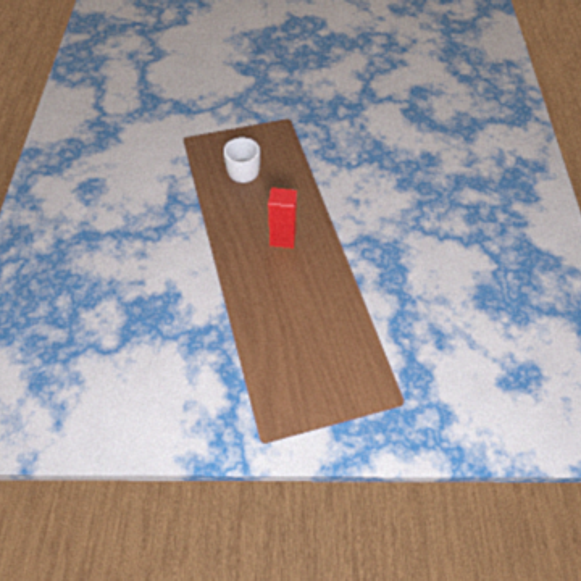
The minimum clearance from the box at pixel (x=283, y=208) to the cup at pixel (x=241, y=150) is 0.110 metres.
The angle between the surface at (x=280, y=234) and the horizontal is 90°.
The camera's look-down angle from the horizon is 57°.
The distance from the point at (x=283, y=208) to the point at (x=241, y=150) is 0.214 metres.
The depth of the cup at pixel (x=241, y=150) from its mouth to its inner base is 0.042 metres.
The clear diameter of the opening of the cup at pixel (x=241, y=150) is 0.052 metres.
